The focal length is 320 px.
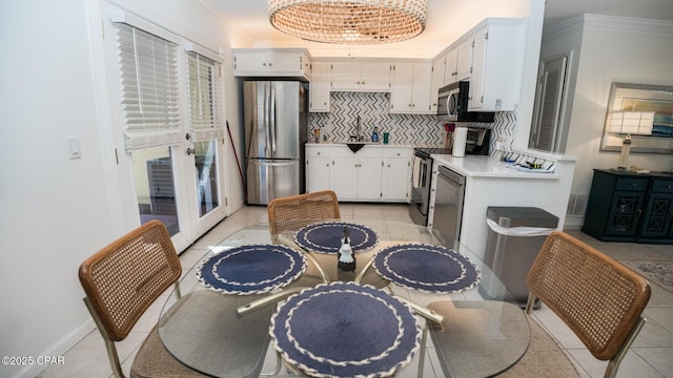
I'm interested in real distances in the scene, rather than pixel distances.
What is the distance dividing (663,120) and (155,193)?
550 centimetres

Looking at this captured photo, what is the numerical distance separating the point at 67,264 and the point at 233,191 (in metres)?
2.69

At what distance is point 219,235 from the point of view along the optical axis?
3541 millimetres

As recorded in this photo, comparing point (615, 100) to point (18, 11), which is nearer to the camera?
point (18, 11)

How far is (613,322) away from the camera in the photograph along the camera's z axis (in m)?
0.97

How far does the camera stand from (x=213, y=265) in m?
1.29

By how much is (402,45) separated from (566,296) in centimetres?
455

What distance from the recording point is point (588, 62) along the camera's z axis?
12.0 feet

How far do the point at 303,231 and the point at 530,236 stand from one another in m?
1.59

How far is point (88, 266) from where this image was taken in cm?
95

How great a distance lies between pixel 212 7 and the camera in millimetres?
3531

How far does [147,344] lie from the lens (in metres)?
1.15

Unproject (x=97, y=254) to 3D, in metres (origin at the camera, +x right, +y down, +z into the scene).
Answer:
(-0.76, 0.21, 1.01)

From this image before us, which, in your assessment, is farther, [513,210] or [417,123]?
[417,123]

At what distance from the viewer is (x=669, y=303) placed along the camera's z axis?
2365 millimetres

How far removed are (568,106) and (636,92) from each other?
0.71m

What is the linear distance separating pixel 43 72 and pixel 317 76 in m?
3.68

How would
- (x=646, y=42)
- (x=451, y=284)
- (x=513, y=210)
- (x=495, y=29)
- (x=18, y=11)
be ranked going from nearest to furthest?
(x=451, y=284), (x=18, y=11), (x=513, y=210), (x=495, y=29), (x=646, y=42)

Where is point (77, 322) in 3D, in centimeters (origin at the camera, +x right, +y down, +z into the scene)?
(-150, 77, 183)

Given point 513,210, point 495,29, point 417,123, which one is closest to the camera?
point 513,210

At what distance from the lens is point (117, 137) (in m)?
2.12

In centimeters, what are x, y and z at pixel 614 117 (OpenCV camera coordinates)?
(321, -83, 366)

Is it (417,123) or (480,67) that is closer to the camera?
(480,67)
